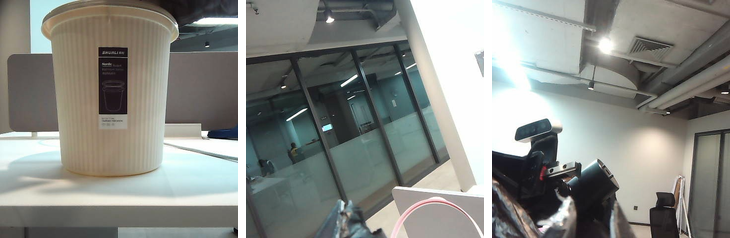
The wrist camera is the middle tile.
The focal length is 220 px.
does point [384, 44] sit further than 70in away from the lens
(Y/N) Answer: Y
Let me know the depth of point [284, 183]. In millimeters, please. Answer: Looks like 2844mm.
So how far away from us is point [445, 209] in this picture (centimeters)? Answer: Maybe 78.6cm.
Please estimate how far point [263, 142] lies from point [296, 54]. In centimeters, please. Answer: About 128.4cm apart.
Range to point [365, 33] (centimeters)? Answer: Estimated at 386.1cm.
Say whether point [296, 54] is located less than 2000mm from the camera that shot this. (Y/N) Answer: N
